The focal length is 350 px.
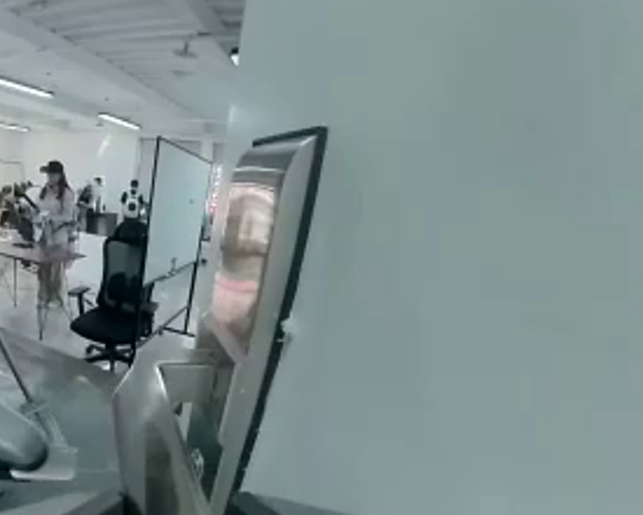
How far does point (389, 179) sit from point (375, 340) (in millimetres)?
50

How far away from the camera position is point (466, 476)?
0.078m

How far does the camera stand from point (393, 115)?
0.120 metres

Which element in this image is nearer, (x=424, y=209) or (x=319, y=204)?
(x=424, y=209)

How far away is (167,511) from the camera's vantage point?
0.078m

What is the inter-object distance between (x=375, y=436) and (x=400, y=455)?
1.1 cm

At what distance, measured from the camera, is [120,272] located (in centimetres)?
234.7

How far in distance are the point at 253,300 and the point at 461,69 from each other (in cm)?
11.9

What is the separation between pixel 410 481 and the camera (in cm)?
9.0

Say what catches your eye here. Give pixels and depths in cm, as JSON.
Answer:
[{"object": "lever handle", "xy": [164, 488], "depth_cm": 8.3}]

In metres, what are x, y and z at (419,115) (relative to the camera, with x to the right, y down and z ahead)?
(0.030, -0.041, 0.110)

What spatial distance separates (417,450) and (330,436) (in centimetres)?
3.9

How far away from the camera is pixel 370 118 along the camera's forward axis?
0.129 m

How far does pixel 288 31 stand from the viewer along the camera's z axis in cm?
18.8

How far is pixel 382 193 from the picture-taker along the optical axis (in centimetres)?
12.1

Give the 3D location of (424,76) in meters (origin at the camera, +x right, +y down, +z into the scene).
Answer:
(0.033, -0.054, 0.110)

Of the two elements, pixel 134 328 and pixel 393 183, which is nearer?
pixel 393 183

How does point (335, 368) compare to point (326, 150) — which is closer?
point (335, 368)
